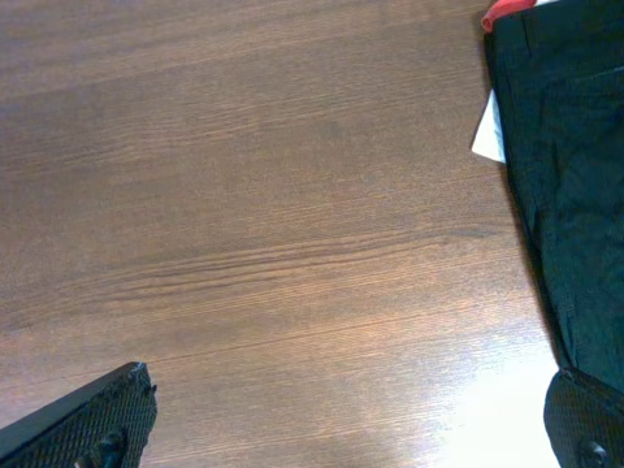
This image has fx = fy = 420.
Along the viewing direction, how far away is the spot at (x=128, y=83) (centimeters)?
53.3 centimeters.
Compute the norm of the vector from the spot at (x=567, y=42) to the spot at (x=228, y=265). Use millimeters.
459 millimeters.
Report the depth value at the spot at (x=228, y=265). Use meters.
0.483 meters.
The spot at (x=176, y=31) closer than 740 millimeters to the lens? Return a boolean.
True
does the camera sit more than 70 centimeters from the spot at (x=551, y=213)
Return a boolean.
False
